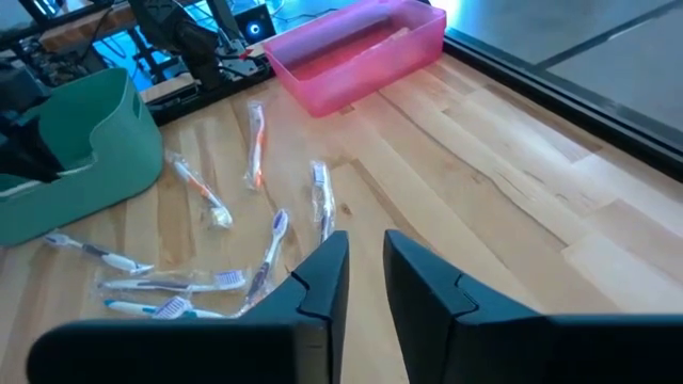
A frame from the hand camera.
**Question:** distance left right from fingers to the green bin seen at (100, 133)? Tell me briefly.
**Answer:** Maybe 11.6 inches to the left.

**Question:** what's the forward distance to the toothbrush seen at (120, 261) from the fingertips along the tool axis
Tell me briefly.
**Answer:** 9.7 inches along the approach axis.

**Question:** Would the gripper still be short of the green bin after advancing 5 inches in the direction it points?
**Answer:** Yes

